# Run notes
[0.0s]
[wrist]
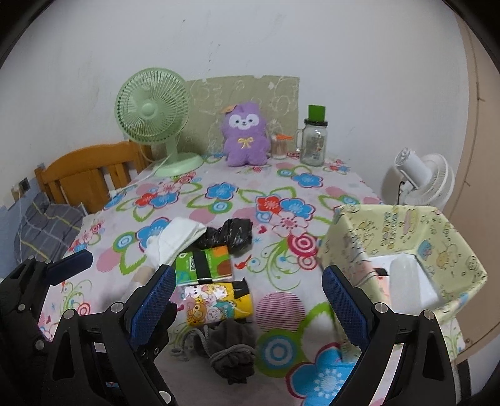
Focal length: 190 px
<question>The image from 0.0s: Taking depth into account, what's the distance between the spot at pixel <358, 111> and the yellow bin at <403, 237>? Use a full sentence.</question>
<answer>distance from the spot at pixel <358, 111> to the yellow bin at <403, 237> is roughly 575 mm</answer>
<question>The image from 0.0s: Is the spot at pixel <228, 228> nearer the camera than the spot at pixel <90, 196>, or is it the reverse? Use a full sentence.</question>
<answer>Between the spot at pixel <228, 228> and the spot at pixel <90, 196>, the one that comes first in depth is the spot at pixel <228, 228>.</answer>
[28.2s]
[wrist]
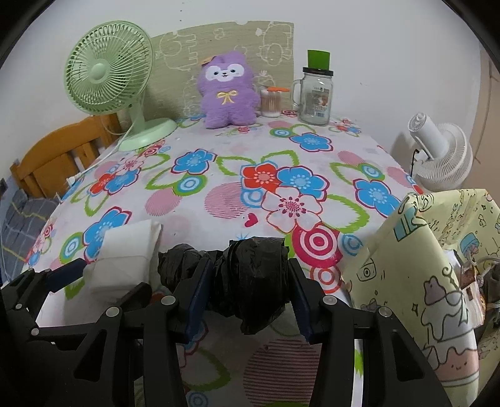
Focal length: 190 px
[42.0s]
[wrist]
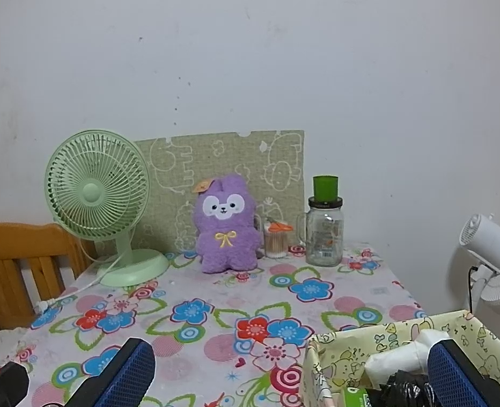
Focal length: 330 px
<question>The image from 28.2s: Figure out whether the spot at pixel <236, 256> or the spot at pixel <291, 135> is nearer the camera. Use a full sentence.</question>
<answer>Of the two, the spot at pixel <291, 135> and the spot at pixel <236, 256>, the one nearest the camera is the spot at pixel <236, 256>.</answer>
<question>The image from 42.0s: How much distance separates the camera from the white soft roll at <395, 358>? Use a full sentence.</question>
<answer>The estimated depth of the white soft roll at <395, 358> from the camera is 264 mm.</answer>
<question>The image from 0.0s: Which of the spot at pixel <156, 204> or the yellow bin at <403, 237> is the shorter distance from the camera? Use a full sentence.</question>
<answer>Between the spot at pixel <156, 204> and the yellow bin at <403, 237>, the one that comes first in depth is the yellow bin at <403, 237>.</answer>
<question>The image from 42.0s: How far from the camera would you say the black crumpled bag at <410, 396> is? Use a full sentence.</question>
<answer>In camera coordinates, the black crumpled bag at <410, 396> has a depth of 230 mm.</answer>
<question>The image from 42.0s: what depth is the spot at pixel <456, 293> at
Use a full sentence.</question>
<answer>The spot at pixel <456, 293> sits 849 mm from the camera.</answer>
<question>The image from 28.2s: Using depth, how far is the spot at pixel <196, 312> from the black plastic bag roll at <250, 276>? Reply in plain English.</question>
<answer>Straight-line distance, the spot at pixel <196, 312> to the black plastic bag roll at <250, 276>: 31 mm.</answer>
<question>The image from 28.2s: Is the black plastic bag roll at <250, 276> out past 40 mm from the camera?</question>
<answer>Yes.</answer>
